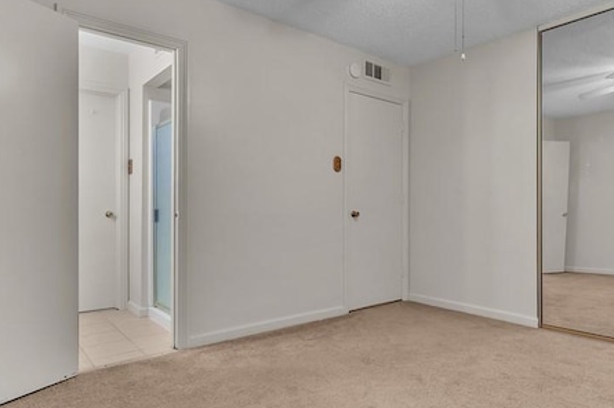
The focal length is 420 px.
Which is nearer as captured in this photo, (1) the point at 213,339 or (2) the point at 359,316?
(1) the point at 213,339

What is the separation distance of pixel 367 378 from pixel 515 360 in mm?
1017

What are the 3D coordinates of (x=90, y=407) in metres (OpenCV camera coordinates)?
(-1.05, 0.99, 2.06)

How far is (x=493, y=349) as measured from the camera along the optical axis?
281 cm

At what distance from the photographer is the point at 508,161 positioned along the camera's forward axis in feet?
11.8

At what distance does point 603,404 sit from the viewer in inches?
76.9

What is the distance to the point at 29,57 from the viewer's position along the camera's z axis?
7.47 ft

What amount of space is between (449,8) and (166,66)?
2.29 m

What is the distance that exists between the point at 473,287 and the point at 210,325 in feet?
7.88

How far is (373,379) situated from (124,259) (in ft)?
9.41

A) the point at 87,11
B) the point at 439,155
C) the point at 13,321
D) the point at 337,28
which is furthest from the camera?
the point at 439,155

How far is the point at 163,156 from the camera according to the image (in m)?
3.96

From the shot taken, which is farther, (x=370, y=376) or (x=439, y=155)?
(x=439, y=155)

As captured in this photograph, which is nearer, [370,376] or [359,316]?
[370,376]

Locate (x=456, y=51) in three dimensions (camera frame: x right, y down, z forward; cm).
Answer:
(144, -146, 398)

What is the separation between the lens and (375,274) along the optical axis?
13.7 feet

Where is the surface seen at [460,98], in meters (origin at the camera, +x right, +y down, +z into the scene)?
(1.48, -1.01, 3.99)

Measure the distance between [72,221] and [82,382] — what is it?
91 centimetres

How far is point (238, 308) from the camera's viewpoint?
3.17 metres

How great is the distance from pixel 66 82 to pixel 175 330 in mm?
1689

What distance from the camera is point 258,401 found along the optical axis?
208 centimetres

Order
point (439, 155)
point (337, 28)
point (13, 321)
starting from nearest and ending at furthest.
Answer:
point (13, 321), point (337, 28), point (439, 155)

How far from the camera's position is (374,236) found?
164 inches
